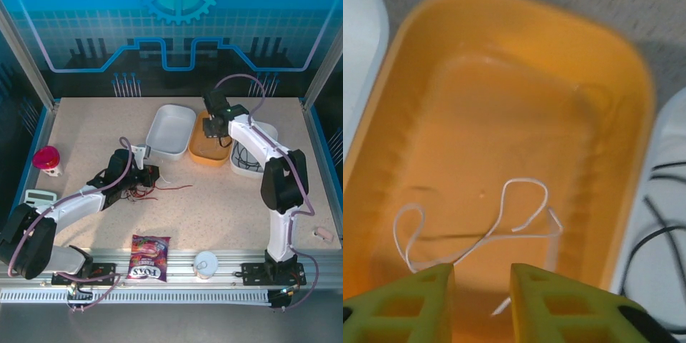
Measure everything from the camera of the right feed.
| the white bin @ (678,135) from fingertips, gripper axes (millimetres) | right 159, up 1 and forward 147 |
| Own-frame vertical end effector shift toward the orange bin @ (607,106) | up |
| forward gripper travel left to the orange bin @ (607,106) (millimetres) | 140 |
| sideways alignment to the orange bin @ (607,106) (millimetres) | right 93 |
